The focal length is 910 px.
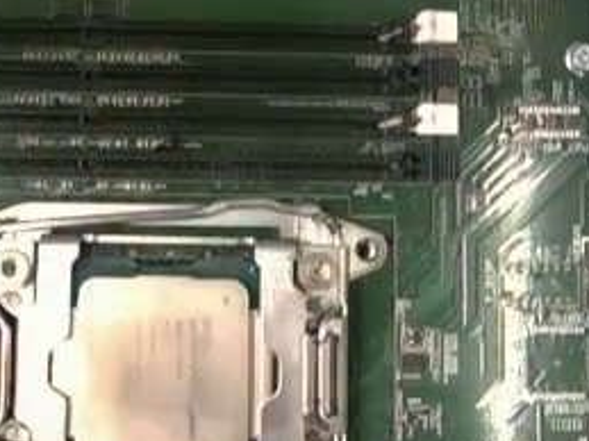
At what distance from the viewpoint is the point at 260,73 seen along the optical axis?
21.0cm

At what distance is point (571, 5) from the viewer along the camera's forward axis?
0.22 m

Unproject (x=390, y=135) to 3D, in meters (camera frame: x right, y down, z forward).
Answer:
(0.022, -0.020, 0.211)

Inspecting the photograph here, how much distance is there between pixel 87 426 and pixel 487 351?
9.4 centimetres

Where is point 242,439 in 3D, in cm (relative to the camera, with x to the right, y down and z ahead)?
(-1.2, 4.8, 20.4)

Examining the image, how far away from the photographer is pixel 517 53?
0.724 feet

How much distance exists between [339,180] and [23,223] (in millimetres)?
74

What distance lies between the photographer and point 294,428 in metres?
0.21

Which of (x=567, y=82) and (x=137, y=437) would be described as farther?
(x=567, y=82)

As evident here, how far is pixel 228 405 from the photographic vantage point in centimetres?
20.3

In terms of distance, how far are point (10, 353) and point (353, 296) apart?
8.0cm

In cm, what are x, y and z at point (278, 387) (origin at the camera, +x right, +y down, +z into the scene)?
(-0.4, 3.7, 20.5)

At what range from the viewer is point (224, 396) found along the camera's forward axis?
20.3cm

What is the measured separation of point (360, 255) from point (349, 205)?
12 millimetres

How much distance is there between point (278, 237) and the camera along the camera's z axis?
0.21m

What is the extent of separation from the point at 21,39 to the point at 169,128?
41 millimetres

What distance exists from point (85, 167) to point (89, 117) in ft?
0.04

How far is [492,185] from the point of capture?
22.0 cm

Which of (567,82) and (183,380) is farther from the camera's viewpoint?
(567,82)

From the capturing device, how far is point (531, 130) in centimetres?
22.1
